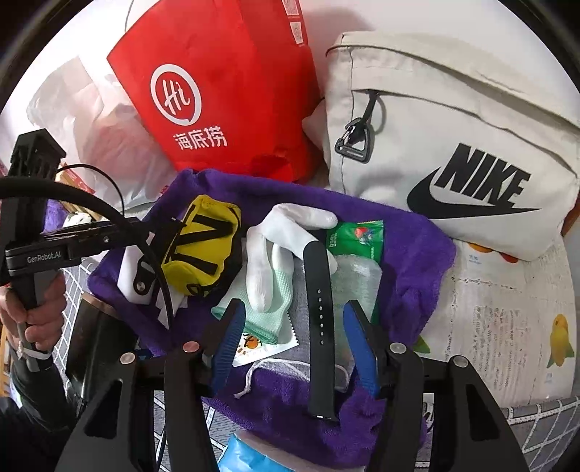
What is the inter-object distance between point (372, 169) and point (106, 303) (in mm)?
293

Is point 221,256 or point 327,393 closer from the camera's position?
point 327,393

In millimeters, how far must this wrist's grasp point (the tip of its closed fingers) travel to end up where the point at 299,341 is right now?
47

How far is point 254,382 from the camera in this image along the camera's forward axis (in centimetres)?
15.4

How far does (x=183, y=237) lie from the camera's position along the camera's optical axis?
0.210 m

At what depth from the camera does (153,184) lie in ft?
1.048

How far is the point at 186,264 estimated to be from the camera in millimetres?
187

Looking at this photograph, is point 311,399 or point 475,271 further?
point 475,271

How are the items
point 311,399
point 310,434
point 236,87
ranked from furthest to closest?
point 236,87
point 311,399
point 310,434

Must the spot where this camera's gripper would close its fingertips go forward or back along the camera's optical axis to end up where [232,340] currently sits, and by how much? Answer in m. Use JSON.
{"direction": "back", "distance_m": 0.039}

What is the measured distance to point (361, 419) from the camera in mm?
105

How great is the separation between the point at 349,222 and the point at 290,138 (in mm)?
105

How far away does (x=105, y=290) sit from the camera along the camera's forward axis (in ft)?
0.622

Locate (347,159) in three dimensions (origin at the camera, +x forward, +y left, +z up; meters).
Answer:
(0.185, -0.047, 0.078)

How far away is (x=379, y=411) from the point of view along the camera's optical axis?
0.105 metres

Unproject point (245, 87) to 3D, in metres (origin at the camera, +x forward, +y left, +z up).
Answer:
(0.155, 0.042, 0.139)

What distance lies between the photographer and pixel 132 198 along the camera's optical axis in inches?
12.16

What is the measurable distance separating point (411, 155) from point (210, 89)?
0.190 m

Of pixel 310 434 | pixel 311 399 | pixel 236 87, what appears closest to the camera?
pixel 310 434

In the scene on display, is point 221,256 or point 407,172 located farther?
point 221,256

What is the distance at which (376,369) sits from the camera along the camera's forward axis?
6.7 centimetres

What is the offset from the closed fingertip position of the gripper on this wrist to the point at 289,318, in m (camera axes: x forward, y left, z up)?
(0.042, 0.005, -0.020)

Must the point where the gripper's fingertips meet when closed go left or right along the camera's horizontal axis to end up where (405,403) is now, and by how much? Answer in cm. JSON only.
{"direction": "right", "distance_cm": 3.1}

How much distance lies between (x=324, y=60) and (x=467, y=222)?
0.204m

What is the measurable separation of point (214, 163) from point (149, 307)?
19.1 cm

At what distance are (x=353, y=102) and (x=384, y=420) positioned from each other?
211 mm

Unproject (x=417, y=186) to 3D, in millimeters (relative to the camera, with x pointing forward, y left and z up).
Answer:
(160, -102, 51)
